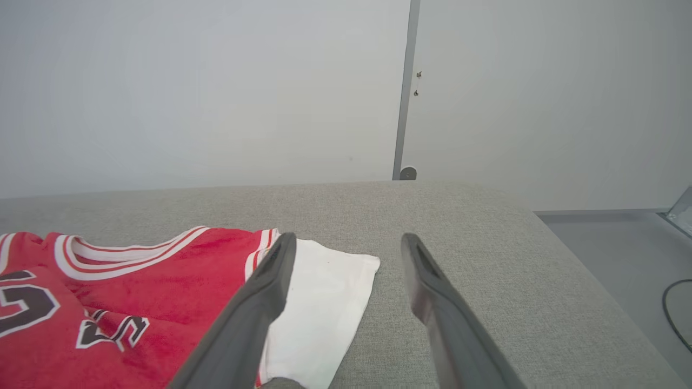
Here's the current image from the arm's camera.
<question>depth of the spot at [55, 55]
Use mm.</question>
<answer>438mm</answer>
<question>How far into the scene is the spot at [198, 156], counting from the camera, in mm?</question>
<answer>574mm</answer>
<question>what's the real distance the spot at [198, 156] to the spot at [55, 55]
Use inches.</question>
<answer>11.4in</answer>
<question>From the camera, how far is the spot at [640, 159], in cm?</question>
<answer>69.1cm</answer>
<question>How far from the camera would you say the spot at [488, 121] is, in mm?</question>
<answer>634mm</answer>
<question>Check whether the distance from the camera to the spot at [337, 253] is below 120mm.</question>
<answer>no</answer>
